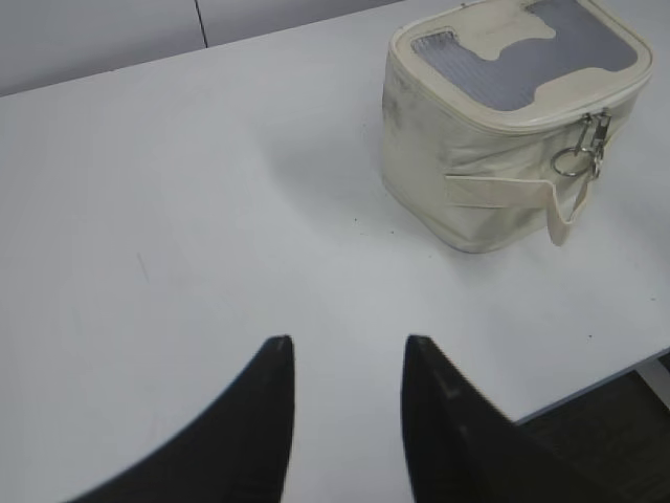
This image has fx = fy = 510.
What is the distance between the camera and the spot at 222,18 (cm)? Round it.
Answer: 70 cm.
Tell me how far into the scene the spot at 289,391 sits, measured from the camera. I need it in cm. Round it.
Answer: 11 cm.
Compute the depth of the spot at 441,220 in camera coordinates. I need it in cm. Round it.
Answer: 42 cm.
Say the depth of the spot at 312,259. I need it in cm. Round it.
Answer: 44 cm.
